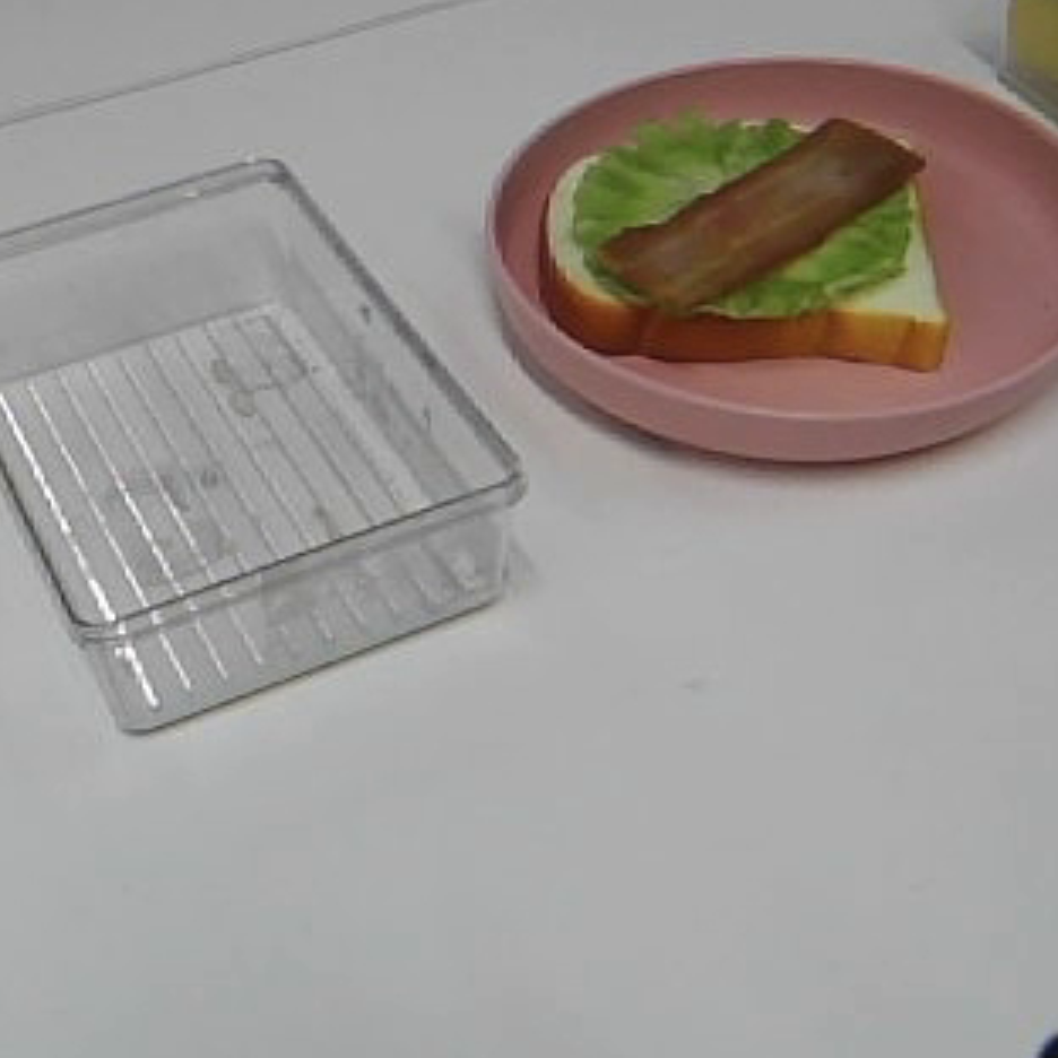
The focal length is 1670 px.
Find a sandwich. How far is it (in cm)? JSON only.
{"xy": [696, 245], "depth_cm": 55.6}
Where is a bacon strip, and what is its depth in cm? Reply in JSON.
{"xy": [778, 211], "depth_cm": 56.2}
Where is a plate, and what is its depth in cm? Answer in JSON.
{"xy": [1019, 218], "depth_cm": 59.3}
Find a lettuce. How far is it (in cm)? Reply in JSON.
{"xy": [673, 161], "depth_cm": 60.2}
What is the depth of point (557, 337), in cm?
54.6
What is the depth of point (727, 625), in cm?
49.1
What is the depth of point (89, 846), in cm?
44.8
